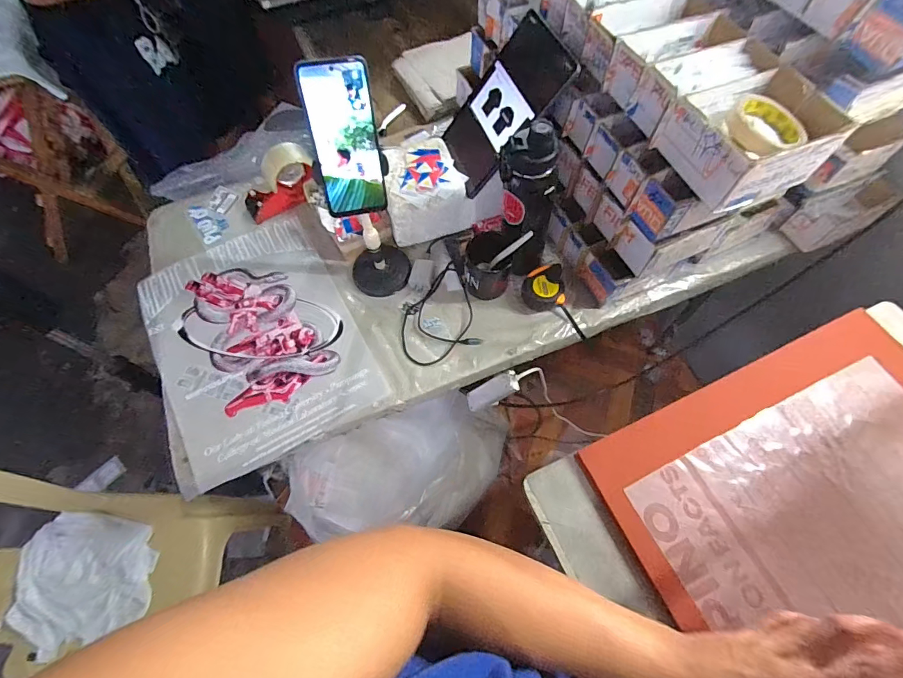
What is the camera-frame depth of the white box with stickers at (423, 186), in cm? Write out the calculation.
Edge pixels: (410, 140), (438, 238)
Actual size parallel to the image plane: about 19.4 cm
Apparent size = sqrt((438 - 410)^2 + (238 - 140)^2) = 102 px
Focal length: about 420 px
Depth = focal length * actual size / apparent size = 420 * 19.4 / 102 = 79.9 cm
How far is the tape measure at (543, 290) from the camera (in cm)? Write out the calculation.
Edge pixels: (543, 265), (543, 311)
Actual size parallel to the image plane: about 8.1 cm
Apparent size = 311 - 265 = 46 px
Depth = focal length * actual size / apparent size = 420 * 8.1 / 46 = 74.0 cm
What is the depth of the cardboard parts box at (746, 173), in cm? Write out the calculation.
Edge pixels: (687, 186), (809, 83)
Actual size parallel to the image plane: about 20.3 cm
Apparent size = sqrt((809 - 687)^2 + (186 - 83)^2) = 160 px
Depth = focal length * actual size / apparent size = 420 * 20.3 / 160 = 53.3 cm
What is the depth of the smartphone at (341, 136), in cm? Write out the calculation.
Edge pixels: (328, 58), (355, 215)
Actual size parallel to the image plane: about 18.7 cm
Apparent size = sqrt((355 - 328)^2 + (215 - 58)^2) = 159 px
Depth = focal length * actual size / apparent size = 420 * 18.7 / 159 = 49.4 cm
